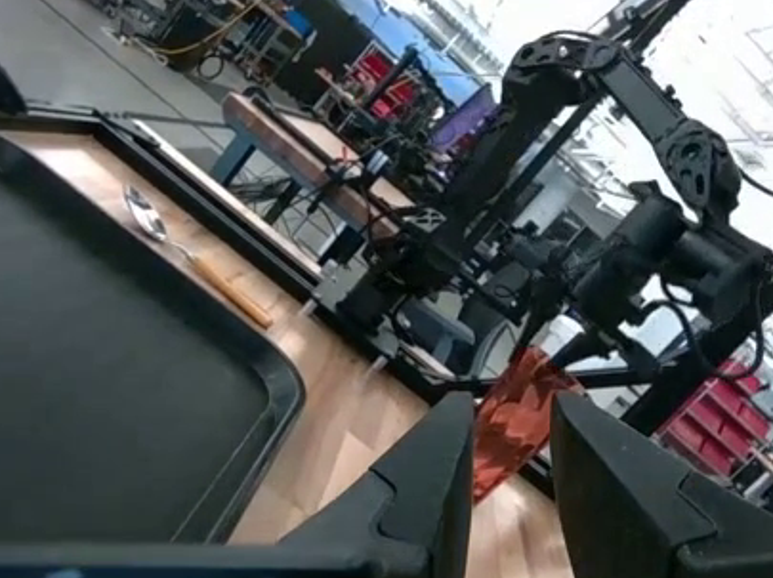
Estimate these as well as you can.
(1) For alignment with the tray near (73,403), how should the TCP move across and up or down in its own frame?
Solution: Left: 23.3 cm, down: 11.2 cm
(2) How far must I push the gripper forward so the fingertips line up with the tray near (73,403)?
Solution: Approximately 21.5 cm
